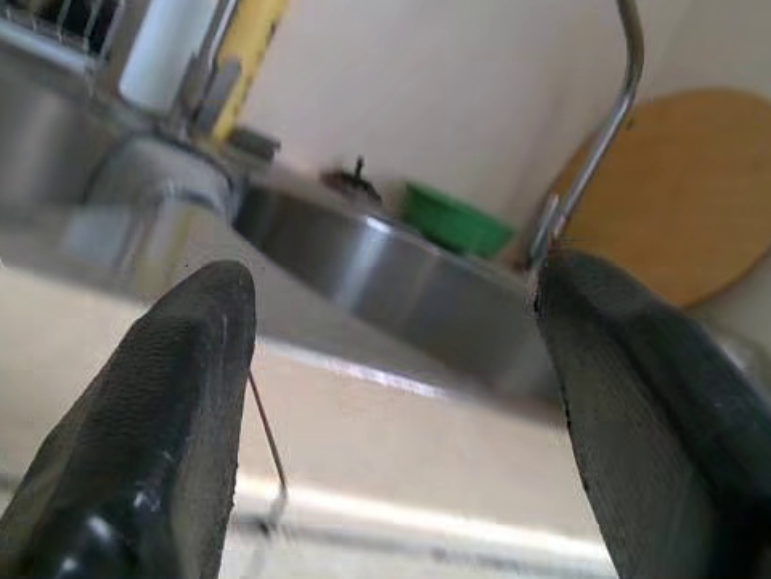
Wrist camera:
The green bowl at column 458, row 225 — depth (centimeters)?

About 68.8cm

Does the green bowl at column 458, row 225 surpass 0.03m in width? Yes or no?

Yes

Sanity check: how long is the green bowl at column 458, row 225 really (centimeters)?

About 11.8cm

